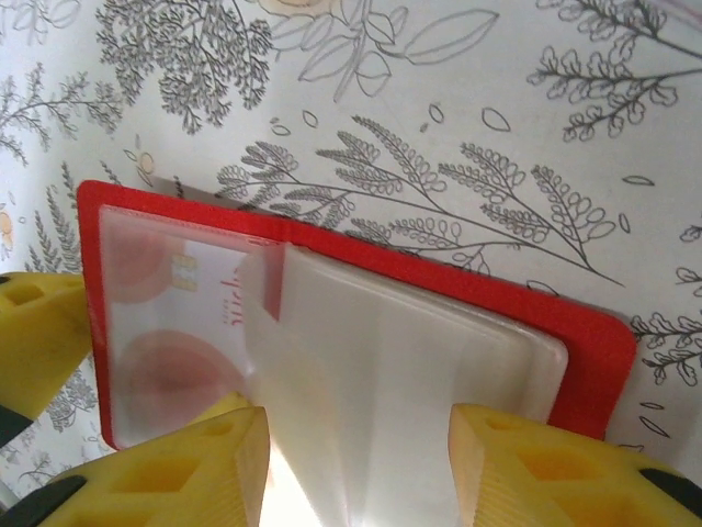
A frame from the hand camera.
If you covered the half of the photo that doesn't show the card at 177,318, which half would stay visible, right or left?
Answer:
left
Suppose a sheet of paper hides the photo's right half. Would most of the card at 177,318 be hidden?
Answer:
no
